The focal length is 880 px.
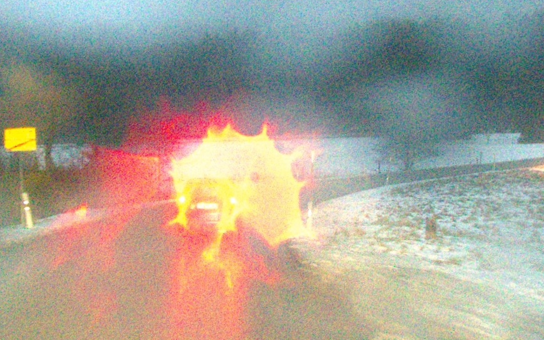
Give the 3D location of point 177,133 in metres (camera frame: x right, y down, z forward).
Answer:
(-5.35, -1.98, 50.03)

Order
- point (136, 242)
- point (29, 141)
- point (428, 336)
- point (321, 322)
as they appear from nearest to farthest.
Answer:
point (428, 336) < point (321, 322) < point (136, 242) < point (29, 141)

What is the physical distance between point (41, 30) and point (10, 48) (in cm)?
97

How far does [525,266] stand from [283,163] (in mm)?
7910

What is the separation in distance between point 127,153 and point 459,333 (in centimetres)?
3841

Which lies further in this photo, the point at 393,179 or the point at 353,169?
the point at 393,179

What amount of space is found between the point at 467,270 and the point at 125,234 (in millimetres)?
10025

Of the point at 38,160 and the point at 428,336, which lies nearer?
the point at 428,336

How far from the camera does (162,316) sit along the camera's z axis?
10.2 metres

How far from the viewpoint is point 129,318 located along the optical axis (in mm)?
10089

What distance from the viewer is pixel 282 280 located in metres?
14.4

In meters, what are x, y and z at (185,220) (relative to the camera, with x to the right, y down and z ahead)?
(-2.12, 1.17, 21.55)

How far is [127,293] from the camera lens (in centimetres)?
1185

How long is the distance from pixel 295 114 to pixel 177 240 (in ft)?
17.0

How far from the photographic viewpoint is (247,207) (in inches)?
850

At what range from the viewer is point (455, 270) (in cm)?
1629

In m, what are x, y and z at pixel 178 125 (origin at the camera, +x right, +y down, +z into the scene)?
(-5.36, -2.45, 50.16)

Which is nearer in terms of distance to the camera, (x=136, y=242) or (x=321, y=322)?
(x=321, y=322)

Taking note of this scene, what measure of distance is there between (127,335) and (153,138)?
137ft

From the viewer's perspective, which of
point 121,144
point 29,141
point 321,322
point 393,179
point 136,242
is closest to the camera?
point 321,322

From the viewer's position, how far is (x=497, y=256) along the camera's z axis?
19.1 m

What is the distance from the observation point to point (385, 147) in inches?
2837

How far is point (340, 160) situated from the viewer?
24382 millimetres
